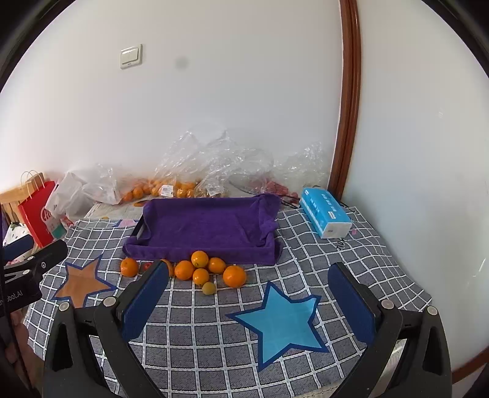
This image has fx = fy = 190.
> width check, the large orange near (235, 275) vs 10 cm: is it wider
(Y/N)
N
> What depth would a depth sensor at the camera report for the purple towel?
Roughly 46.4 cm from the viewpoint.
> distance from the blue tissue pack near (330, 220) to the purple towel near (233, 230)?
~23.7 cm
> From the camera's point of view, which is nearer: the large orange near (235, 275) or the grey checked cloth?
The grey checked cloth is nearer the lens.
